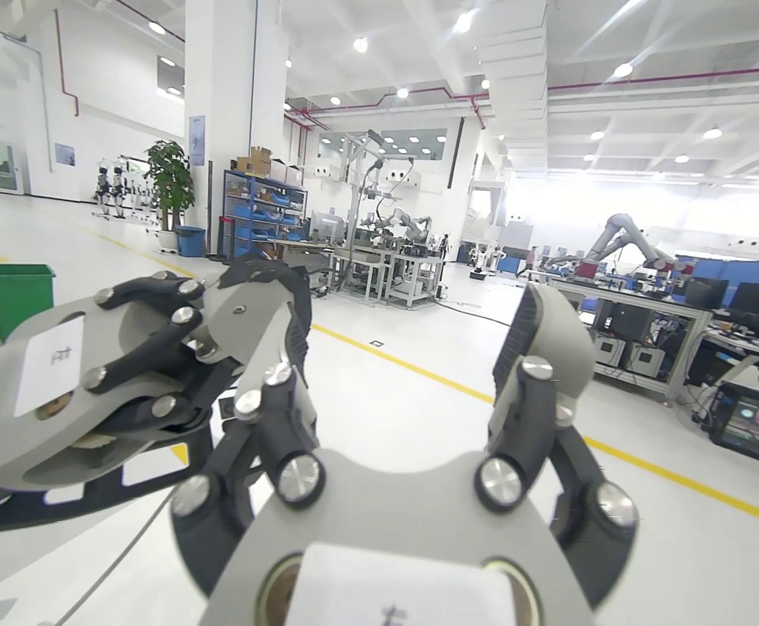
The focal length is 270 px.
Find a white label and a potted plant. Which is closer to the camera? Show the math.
White label: pixel (344, 585), depth ≈ 4.1 cm
Potted plant: pixel (169, 166), depth ≈ 405.7 cm
Depths: 4.1 < 405.7
Closer to the camera: white label
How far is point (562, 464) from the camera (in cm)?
6.9
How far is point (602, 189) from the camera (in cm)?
628.7
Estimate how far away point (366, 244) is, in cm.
444.8
